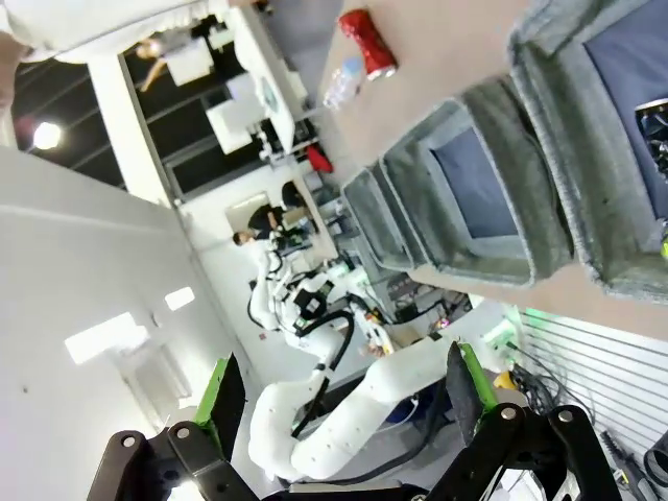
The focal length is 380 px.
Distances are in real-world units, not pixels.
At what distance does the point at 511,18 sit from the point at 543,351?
28.40 inches

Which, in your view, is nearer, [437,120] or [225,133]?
[437,120]

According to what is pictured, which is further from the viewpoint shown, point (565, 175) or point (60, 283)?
point (60, 283)

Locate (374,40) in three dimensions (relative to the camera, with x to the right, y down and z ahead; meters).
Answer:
(0.073, -0.361, 0.547)

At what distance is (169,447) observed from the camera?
0.098 meters

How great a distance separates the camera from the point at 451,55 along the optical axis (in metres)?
0.421

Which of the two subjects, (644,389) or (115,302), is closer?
(644,389)

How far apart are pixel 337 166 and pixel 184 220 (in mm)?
2563

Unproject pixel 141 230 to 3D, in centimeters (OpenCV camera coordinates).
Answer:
(-217.8, -37.0, 405.6)

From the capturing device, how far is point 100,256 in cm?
284.4

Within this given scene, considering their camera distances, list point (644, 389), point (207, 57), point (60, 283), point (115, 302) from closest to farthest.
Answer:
point (644, 389), point (60, 283), point (115, 302), point (207, 57)

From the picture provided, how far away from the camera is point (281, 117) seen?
1906mm

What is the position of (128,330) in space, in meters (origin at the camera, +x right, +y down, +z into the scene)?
(-1.613, 0.549, 2.755)

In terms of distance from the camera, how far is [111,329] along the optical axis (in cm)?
249.3

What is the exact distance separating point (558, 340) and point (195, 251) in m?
5.696

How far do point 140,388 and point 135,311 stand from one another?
0.820m

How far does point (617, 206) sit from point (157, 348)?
11.300 feet

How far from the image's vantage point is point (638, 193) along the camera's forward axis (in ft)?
0.800

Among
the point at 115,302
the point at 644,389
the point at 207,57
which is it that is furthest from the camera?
the point at 207,57

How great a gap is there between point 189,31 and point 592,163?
444.1 cm

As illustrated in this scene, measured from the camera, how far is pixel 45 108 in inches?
178.17

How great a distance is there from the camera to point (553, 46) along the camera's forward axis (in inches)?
9.39

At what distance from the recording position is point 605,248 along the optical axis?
0.264 metres
